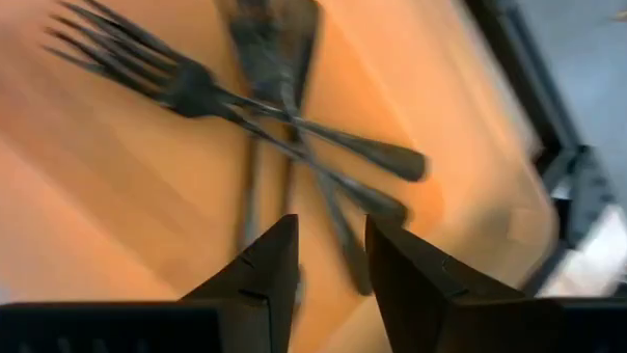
Query: How far off is the point at [461, 213] from whoever took this picture in cm?
Result: 24.2 centimeters.
Query: Let me know the depth of the point at [133, 286]. (in cm)
Result: 16.9 centimeters.
Query: does the point at [325, 286] sit further than 12 centimeters away from the lens
Result: Yes.
Query: How far back from the lens is the point at [329, 303] in cm?
Result: 21.2 centimeters.
Query: Tell me if the point at [432, 268] is beyond 9.3 centimeters from the camera.
Result: No.
Query: camera to the point at [280, 187] distance pls
(in cm)
Result: 18.9 centimeters.
